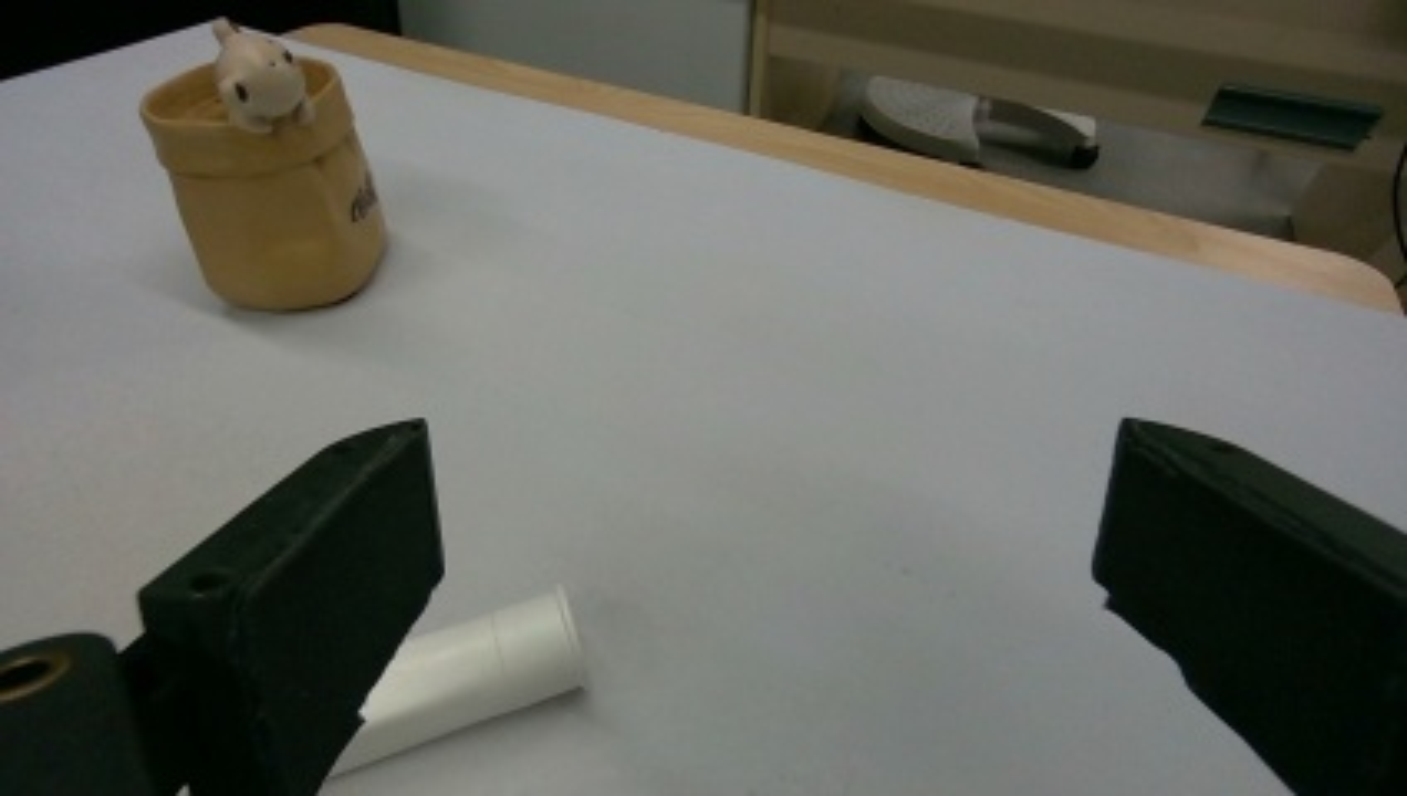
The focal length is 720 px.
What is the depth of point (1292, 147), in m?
1.102
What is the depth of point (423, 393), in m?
0.263
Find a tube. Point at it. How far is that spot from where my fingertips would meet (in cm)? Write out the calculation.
Where the fingertips would meet: pixel (758, 452), depth ≈ 11.2 cm
Tube: pixel (466, 674), depth ≈ 17.2 cm
Ahead = object depth − fingertip depth = 17.2 − 11.2 = 6.0 cm
Right of the fingertips ≈ -6.5 cm
Down from the fingertips ≈ 5.8 cm
Total distance = √(ahead² + right² + down²) = √(6.0² + (-6.5)² + 5.8²) = 10.6 cm
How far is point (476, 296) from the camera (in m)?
0.307
